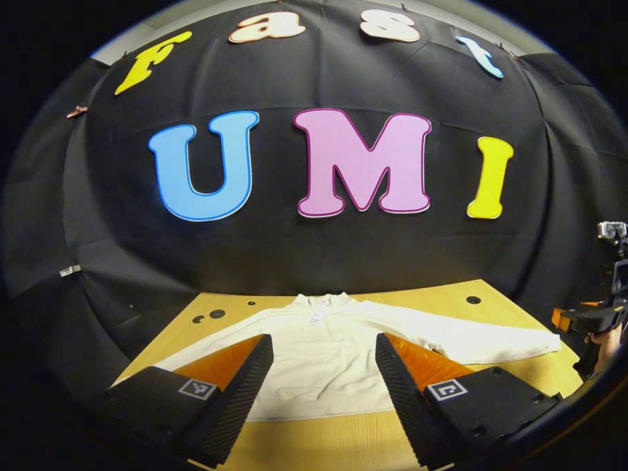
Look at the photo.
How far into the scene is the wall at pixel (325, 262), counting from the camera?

About 63.2 centimetres

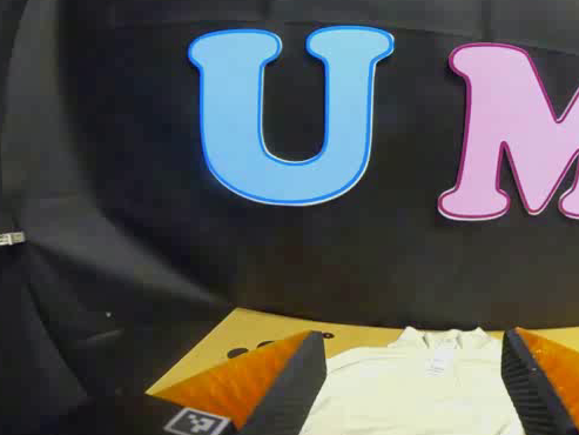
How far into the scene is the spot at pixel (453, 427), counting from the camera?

About 44.8 centimetres

